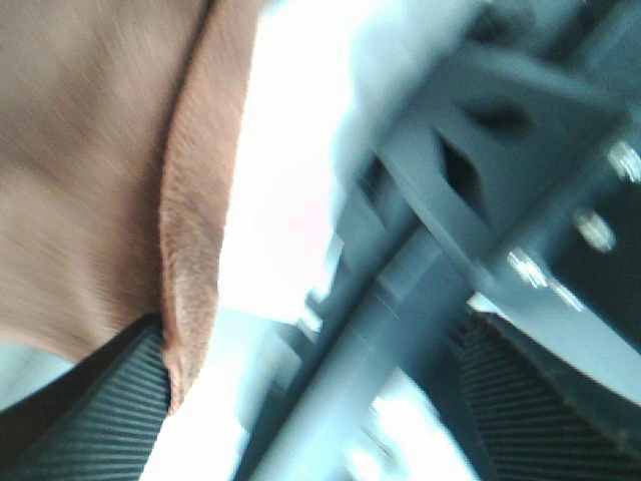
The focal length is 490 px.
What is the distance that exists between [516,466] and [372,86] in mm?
315

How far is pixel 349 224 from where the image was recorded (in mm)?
367

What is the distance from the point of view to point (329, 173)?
0.404m

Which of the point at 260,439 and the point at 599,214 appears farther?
the point at 260,439

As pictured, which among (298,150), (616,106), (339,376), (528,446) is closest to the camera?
(528,446)

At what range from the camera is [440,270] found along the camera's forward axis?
0.977 feet

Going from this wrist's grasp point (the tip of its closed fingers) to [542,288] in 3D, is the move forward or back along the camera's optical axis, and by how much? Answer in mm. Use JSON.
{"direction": "forward", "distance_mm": 90}

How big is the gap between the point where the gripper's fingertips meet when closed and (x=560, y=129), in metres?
0.143

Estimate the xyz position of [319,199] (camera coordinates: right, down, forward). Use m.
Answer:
(0.001, -0.016, 0.408)

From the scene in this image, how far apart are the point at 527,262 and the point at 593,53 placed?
4.59 inches

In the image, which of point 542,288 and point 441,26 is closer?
point 542,288

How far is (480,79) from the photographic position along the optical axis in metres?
0.276

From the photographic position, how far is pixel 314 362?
30.0 centimetres

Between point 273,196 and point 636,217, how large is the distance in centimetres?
25.9

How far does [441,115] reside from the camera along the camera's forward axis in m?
0.295

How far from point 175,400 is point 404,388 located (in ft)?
0.781

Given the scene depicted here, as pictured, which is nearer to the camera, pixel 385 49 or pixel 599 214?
pixel 599 214

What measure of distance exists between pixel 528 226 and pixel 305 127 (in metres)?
0.217

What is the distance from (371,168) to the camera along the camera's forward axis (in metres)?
0.380

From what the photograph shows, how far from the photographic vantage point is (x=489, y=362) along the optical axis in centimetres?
10.5

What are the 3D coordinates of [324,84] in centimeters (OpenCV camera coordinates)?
(0.4, -9.7, 35.8)

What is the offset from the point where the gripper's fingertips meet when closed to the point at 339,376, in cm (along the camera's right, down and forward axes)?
(1.2, 6.0, 16.7)

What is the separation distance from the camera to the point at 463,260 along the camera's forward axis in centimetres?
21.2

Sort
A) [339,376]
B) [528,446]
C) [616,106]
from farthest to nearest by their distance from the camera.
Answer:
[339,376]
[616,106]
[528,446]

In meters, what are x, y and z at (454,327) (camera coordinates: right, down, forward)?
(0.090, 0.072, 0.329)

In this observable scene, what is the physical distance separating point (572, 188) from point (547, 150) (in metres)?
0.023

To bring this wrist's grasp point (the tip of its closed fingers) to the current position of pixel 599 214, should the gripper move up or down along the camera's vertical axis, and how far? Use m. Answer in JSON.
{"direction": "up", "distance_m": 0.033}
